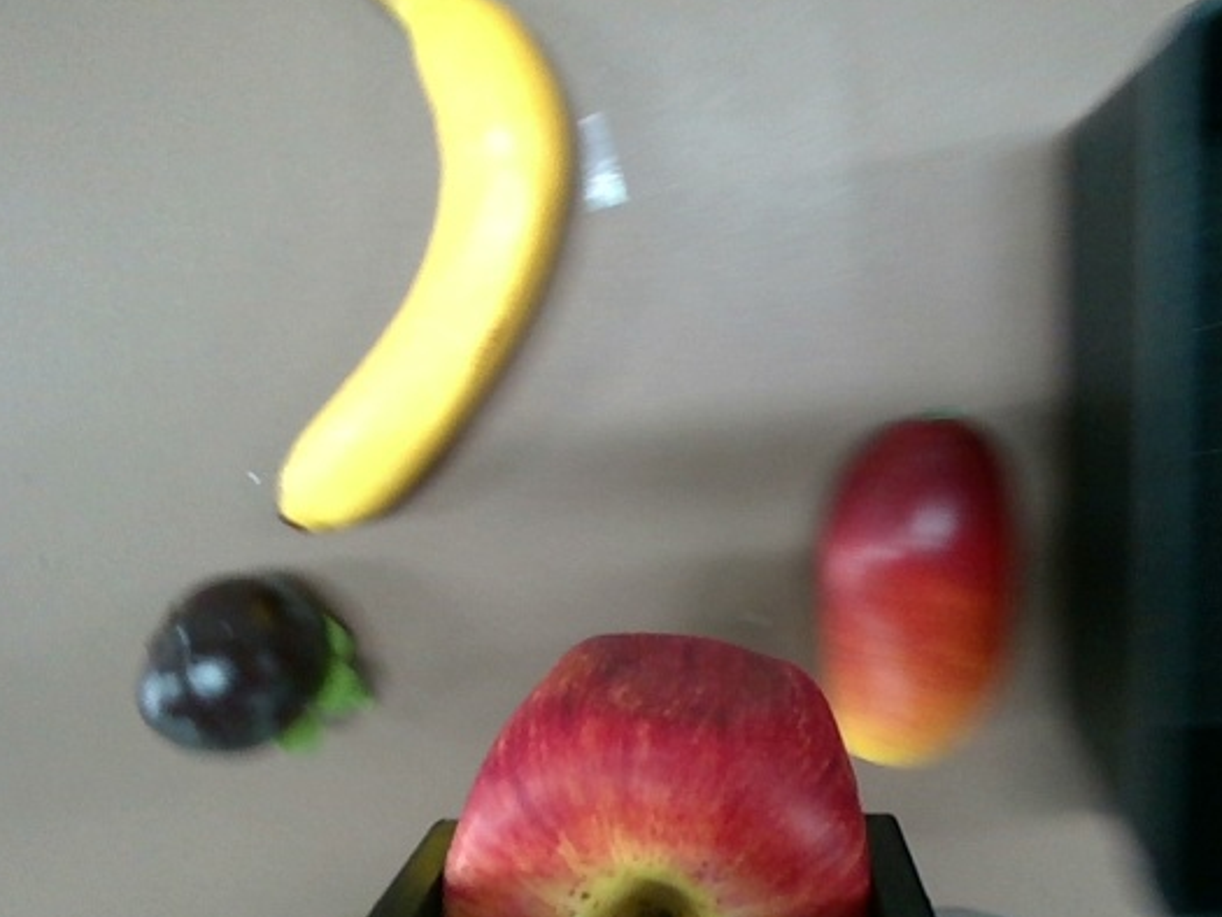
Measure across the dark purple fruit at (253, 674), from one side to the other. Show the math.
True size ~ 6.0 cm
Opposite edges: (247, 572), (258, 749)
Size in pixels = sqrt((258 - 247)**2 + (749 - 572)**2) = 177 px
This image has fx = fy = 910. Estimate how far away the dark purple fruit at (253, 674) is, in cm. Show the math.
Distance = focal length * true size / size in pixels = 910 * 6.0 / 177 = 30.8 cm
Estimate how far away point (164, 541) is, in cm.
33.4
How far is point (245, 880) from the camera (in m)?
0.369
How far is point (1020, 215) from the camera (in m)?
0.300
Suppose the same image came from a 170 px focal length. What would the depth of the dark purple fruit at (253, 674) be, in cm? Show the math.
Distance = focal length * true size / size in pixels = 170 * 6.0 / 177 = 5.8 cm
